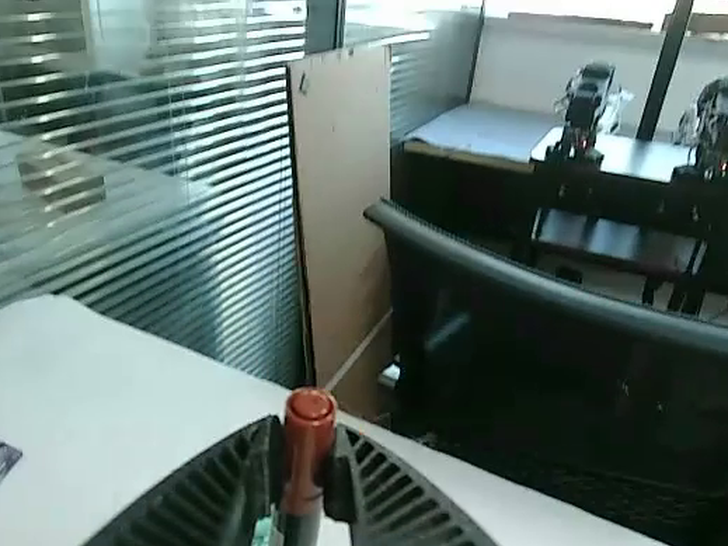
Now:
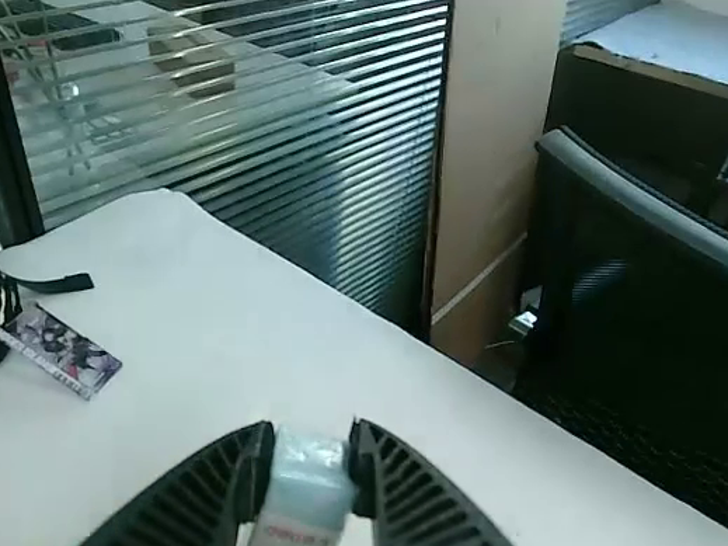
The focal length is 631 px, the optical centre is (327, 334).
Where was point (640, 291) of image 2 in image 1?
[471, 320]
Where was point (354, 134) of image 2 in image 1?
[222, 231]
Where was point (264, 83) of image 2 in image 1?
[132, 193]
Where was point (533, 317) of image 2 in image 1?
[398, 370]
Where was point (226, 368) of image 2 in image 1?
[126, 441]
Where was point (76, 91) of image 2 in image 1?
out of view
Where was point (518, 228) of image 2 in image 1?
[384, 301]
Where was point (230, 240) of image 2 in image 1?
[118, 334]
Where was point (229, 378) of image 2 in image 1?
[130, 449]
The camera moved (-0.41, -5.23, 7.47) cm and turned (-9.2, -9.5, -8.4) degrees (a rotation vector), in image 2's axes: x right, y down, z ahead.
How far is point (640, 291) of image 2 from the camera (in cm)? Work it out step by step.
Match in image 1: (471, 320)
Lens distortion: small
With the camera's turn undone = (471, 320) rotated by (9.2, 9.5, 8.4) degrees = (598, 245)
Parallax in y = 245 - 291 = -46 px
Pixels from centre = 245 - 334 = -89 px
Depth = (focal length × move down - pixels from centre × move ahead) / parallax = (631 × (-5.23) - (-89) × 7.47) / (-46) = (-3300.13 - (-664.83)) / (-46) = -2635.3 / (-46) = 57.3 cm
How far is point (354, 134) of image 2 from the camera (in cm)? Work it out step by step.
Match in image 1: (222, 231)
Lens distortion: small
With the camera's turn undone = (222, 231) rotated by (9.2, 9.5, 8.4) degrees = (349, 118)
Parallax in y = 118 - 134 = -16 px
Pixels from centre = 118 - 334 = -216 px
Depth = (focal length × move down - pixels from centre × move ahead) / parallax = (631 × (-5.23) - (-216) × 7.47) / (-16) = (-3300.13 - (-1613.52)) / (-16) = -1686.61 / (-16) = 105.4 cm
